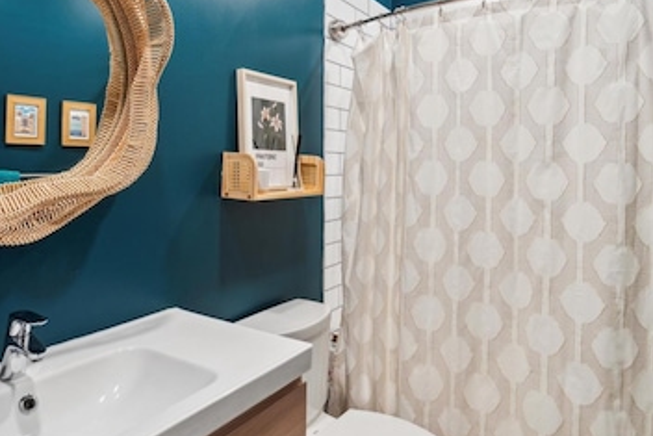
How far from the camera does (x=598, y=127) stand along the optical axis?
57.8 inches

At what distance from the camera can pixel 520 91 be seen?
5.08 feet

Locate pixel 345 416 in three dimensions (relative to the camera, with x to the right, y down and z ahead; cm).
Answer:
(5, 64, 169)

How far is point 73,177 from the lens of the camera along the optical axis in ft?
3.31

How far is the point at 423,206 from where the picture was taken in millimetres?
1736

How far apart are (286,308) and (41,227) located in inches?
38.1

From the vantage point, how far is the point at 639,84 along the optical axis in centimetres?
142

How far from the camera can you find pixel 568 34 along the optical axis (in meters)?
1.47

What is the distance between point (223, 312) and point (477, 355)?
2.78 feet

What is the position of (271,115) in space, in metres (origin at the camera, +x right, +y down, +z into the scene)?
(-0.20, -0.37, 1.67)

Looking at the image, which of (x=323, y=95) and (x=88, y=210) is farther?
(x=323, y=95)

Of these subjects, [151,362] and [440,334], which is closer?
[151,362]

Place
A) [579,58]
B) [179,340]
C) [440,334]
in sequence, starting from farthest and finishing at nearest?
[440,334]
[579,58]
[179,340]

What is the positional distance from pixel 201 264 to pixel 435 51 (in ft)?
3.50

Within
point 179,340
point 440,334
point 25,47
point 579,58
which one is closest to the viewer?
point 25,47

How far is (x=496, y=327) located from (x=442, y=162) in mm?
560

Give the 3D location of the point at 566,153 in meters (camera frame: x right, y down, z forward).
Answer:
(0.72, -0.21, 1.51)

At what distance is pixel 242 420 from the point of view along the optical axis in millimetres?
949

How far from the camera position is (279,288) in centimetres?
182

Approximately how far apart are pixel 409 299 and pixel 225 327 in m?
0.78

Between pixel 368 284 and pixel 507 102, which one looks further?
pixel 368 284

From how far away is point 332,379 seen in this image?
2.04 m

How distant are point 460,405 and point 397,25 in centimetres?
134
